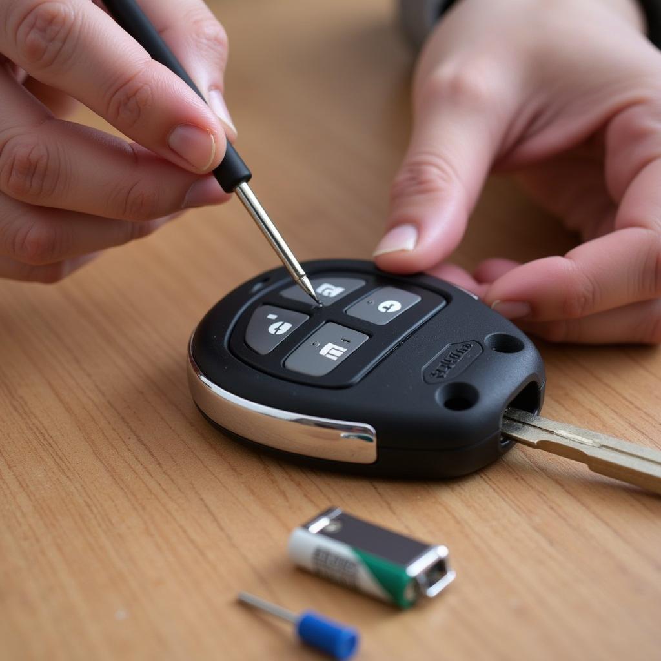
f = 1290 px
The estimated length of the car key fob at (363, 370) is 2.4 in.
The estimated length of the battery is 1.0 in.
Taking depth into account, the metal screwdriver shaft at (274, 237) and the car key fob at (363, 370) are 1.6 in apart.
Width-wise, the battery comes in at 0.4 in.
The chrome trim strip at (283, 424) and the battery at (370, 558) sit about 1.3 in from each other.
